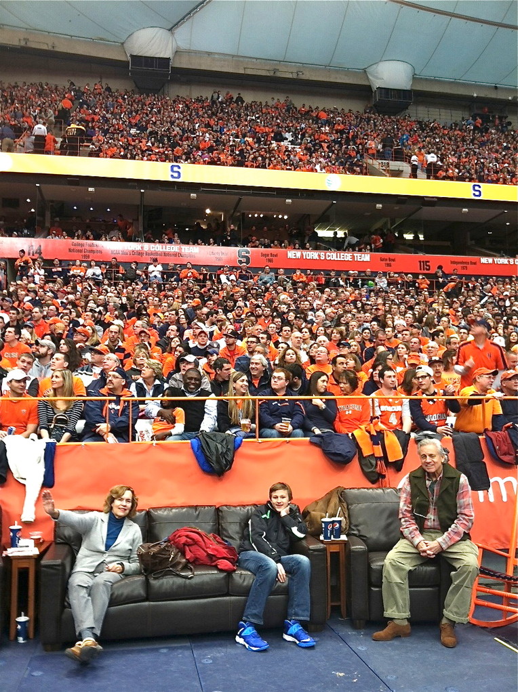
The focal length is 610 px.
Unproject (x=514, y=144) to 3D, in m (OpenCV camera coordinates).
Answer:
(12.55, -9.91, 29.95)

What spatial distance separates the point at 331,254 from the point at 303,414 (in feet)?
56.5

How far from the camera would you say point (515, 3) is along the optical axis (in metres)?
26.4

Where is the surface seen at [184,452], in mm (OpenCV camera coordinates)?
(-723, 1040, 5934)

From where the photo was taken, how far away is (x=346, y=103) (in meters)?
32.8

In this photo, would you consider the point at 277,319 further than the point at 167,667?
Yes

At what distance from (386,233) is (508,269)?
5.54 meters

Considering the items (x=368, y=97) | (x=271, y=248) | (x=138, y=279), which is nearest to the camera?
(x=138, y=279)

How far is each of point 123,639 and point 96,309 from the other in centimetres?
878

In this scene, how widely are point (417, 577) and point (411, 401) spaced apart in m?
2.04

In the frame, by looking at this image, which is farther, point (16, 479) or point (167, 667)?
point (16, 479)

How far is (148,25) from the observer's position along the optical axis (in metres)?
27.0

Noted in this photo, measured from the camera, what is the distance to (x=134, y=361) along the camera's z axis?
752 cm

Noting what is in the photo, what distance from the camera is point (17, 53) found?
27.9 meters

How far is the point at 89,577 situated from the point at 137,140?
21.7 metres

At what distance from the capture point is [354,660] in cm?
436

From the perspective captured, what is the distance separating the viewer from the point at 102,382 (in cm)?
666

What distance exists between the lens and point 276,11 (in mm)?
27031

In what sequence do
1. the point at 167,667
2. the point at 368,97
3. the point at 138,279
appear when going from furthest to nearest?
the point at 368,97 → the point at 138,279 → the point at 167,667

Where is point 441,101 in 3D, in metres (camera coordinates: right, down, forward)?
(10.18, -13.65, 33.94)

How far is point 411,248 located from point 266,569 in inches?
930

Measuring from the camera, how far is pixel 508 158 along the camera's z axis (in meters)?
28.3

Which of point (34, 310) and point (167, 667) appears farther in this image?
point (34, 310)
